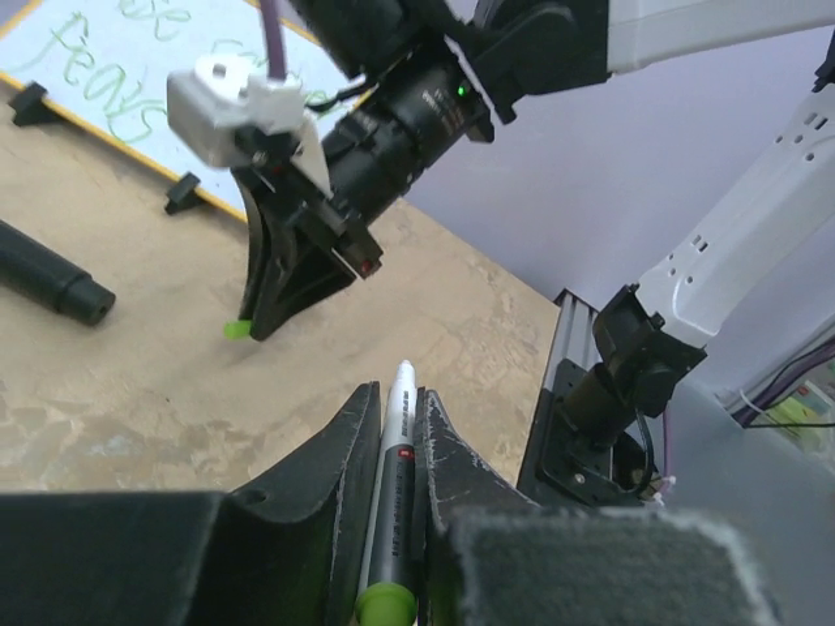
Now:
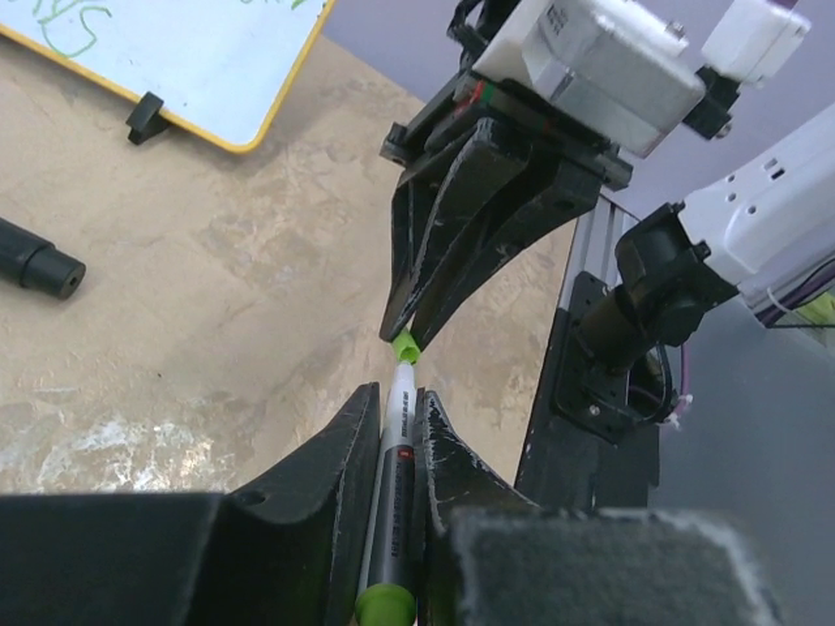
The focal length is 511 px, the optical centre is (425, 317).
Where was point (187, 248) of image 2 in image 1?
[204, 299]
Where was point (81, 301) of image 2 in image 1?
[105, 331]
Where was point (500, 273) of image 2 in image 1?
[487, 353]
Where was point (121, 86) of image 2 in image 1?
[166, 168]
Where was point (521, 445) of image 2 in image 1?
hidden
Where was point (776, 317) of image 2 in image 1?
[751, 417]
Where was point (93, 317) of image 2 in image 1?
[113, 344]
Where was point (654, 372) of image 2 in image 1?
[637, 451]
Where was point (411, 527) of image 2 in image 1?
on the gripper
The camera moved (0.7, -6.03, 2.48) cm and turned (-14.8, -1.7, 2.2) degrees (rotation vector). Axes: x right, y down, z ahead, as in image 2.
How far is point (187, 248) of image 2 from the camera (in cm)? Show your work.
In image 1: (204, 299)
Lens distortion: small
Without the rotation = (204, 299) rotated by (14.8, 1.7, -2.2) degrees = (210, 172)
Parallax in y = 172 - 248 = -76 px
Pixels from centre = 172 - 317 = -145 px
Depth = (focal length · move down - pixels from centre · move ahead) / parallax = (511 · (-6.03) - (-145) · 2.48) / (-76) = (-3081.33 - (-359.6)) / (-76) = -2721.73 / (-76) = 35.8 cm
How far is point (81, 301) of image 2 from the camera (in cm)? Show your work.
In image 1: (105, 331)
Lens distortion: small
Without the rotation = (105, 331) rotated by (14.8, 1.7, -2.2) degrees = (117, 210)
Parallax in y = 210 - 301 = -91 px
Pixels from centre = 210 - 317 = -107 px
Depth = (focal length · move down - pixels from centre · move ahead) / parallax = (511 · (-6.03) - (-107) · 2.48) / (-91) = (-3081.33 - (-265.36)) / (-91) = -2815.97 / (-91) = 30.9 cm
